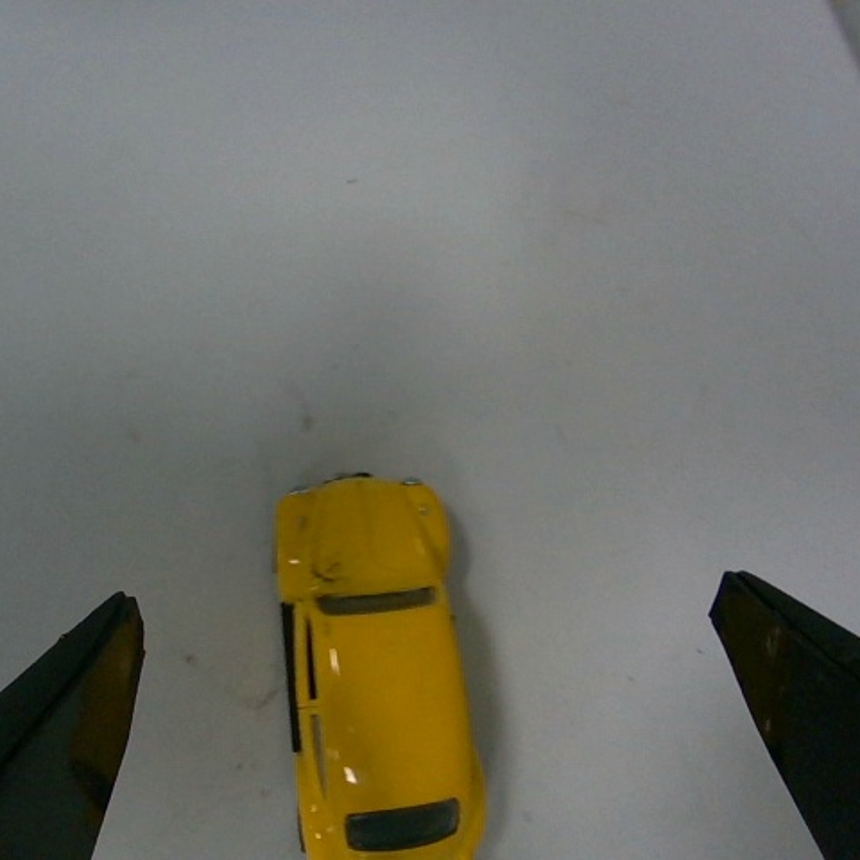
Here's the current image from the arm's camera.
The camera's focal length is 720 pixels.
Operator: In the wrist cam view, is the glossy yellow beetle toy car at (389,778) up or down from where the gripper points, and by how much in cm? Digits only. Use signs: + is down.
Robot: 7.4
Operator: I need the approach-axis distance from the fingertips to the glossy yellow beetle toy car. (in cm) Digits only.
Robot: 2.2
